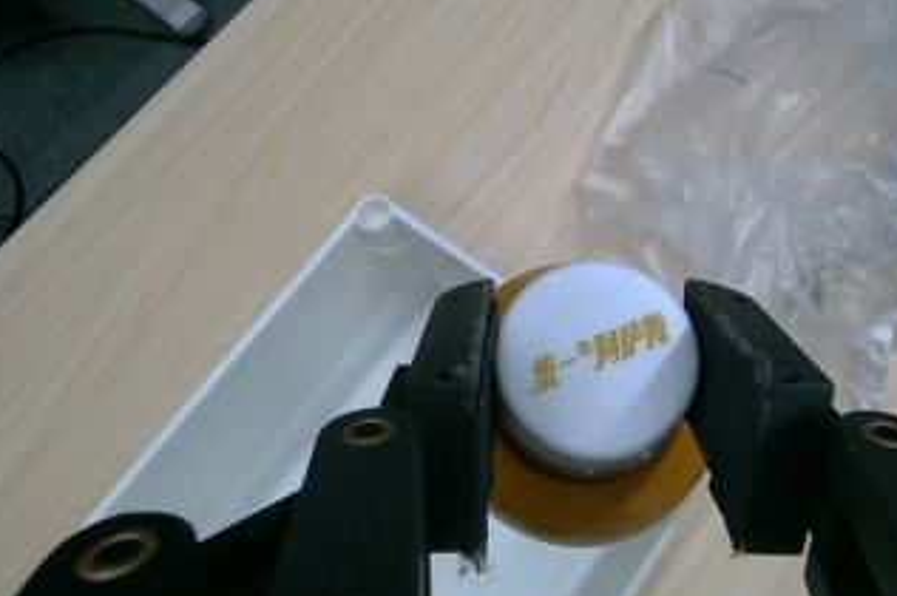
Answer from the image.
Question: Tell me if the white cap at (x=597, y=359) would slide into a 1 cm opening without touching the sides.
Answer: no

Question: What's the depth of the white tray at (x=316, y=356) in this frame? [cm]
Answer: 33 cm

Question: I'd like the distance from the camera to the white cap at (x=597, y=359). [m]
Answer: 0.09 m

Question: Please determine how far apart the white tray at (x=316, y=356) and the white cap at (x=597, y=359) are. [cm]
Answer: 28 cm

